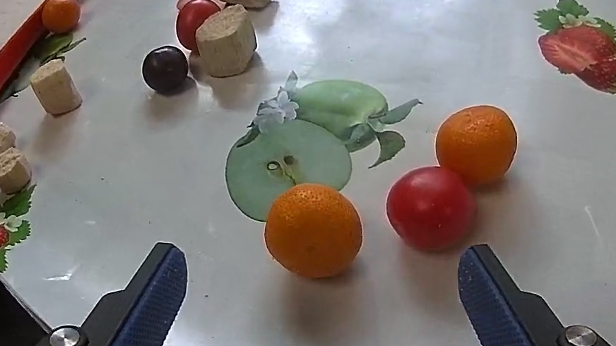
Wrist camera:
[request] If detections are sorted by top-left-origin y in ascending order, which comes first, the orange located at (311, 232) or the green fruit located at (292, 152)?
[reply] the green fruit
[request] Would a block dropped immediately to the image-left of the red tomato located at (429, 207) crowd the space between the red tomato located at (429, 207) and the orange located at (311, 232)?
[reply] yes
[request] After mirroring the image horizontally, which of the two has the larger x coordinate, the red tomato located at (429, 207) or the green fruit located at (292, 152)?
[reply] the green fruit
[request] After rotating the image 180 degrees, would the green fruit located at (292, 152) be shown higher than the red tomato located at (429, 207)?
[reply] no
